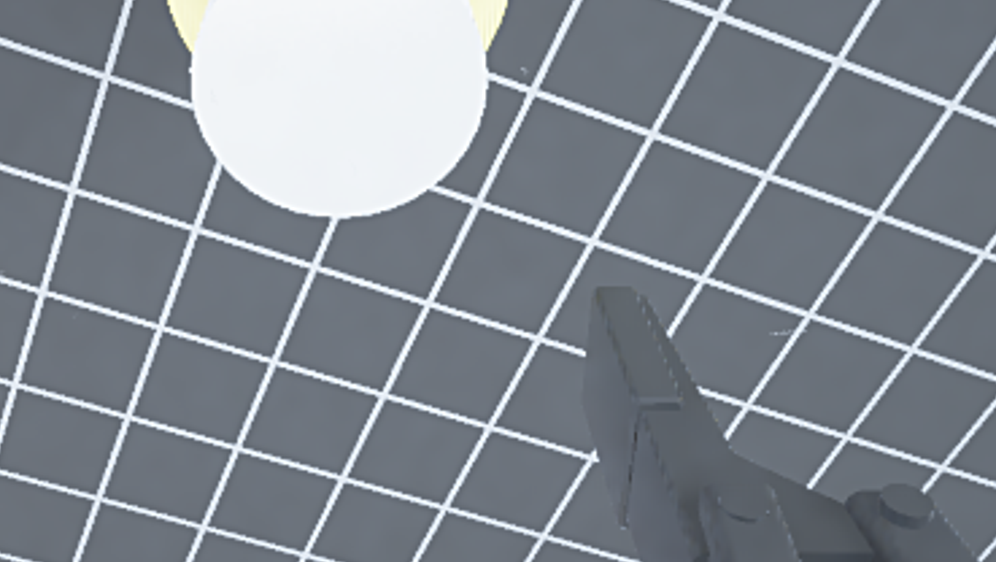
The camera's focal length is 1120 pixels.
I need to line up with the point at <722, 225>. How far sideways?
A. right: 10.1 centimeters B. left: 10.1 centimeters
A
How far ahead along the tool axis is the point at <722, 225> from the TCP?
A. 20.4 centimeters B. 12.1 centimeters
B
